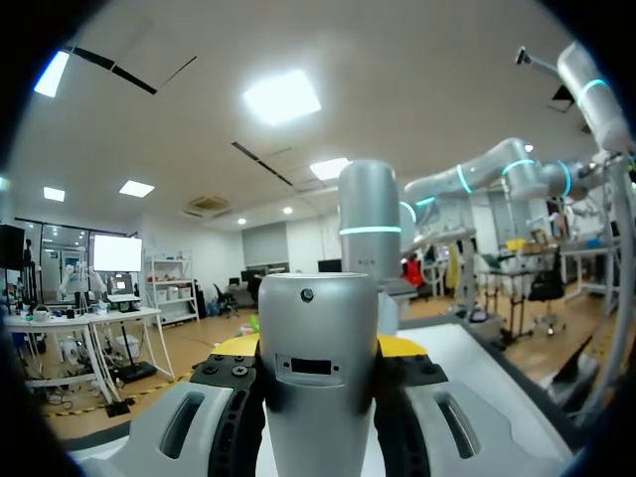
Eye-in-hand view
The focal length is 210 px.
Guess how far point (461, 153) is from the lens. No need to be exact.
111 inches
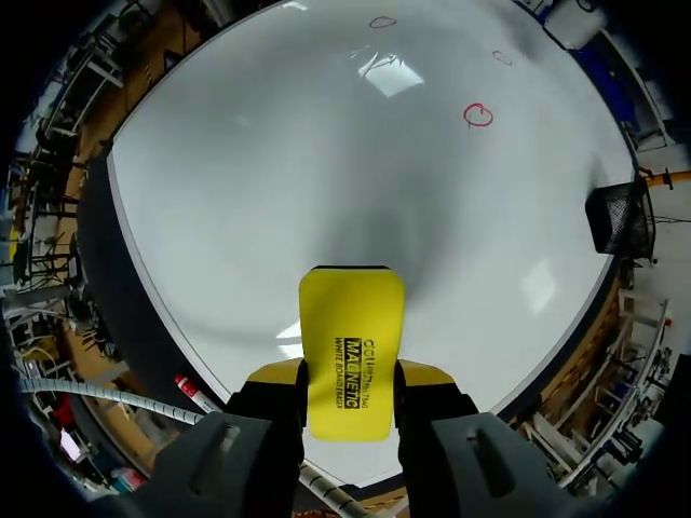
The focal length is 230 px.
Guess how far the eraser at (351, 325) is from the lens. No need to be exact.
4 inches
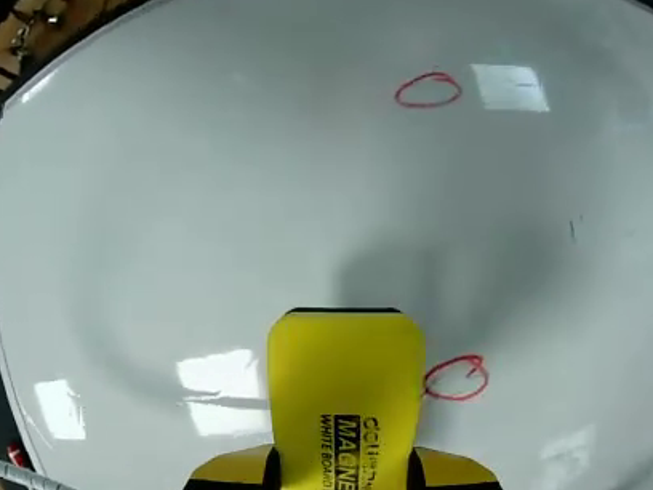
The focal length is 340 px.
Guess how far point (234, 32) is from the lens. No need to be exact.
7 inches
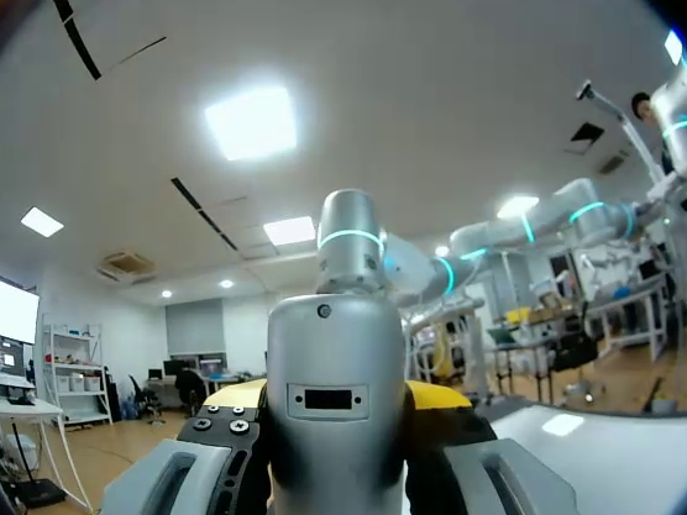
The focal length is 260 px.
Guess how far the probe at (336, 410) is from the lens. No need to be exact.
3 inches
